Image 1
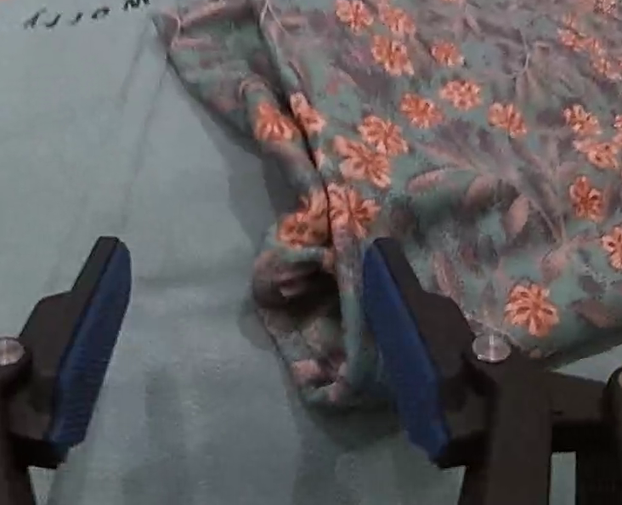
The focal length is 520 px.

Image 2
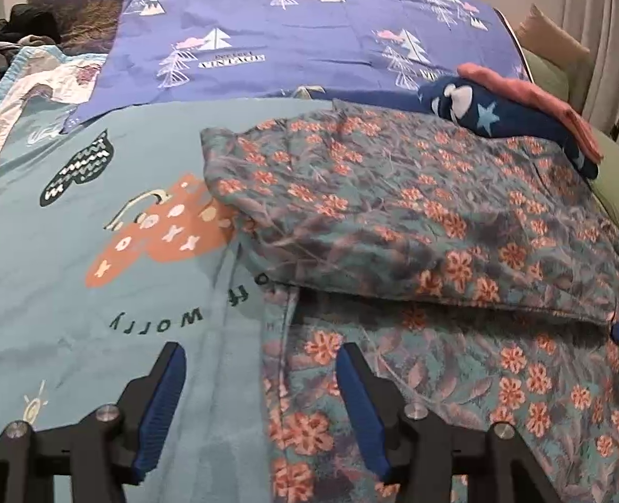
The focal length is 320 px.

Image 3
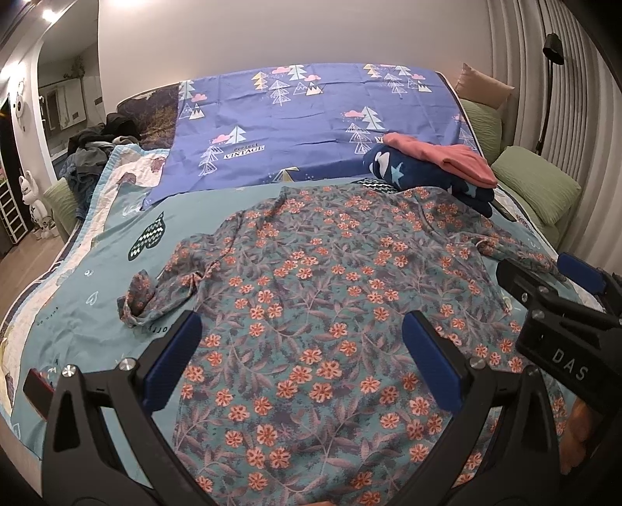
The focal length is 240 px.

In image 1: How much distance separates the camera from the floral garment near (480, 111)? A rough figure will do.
19 cm
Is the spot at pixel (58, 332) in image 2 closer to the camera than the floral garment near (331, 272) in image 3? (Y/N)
Y
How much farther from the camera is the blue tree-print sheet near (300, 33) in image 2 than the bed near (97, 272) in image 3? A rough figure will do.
27 cm
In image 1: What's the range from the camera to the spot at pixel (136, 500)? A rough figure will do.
12 cm
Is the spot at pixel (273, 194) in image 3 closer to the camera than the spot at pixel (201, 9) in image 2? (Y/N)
Y
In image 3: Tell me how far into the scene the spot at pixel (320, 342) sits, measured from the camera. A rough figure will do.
23 cm
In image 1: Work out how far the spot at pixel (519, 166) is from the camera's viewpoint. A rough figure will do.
18 cm
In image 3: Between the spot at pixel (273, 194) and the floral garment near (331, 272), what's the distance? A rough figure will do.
27 cm
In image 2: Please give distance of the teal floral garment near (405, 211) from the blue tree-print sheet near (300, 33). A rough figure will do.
79 cm
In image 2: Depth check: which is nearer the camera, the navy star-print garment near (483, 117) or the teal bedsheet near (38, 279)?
the teal bedsheet
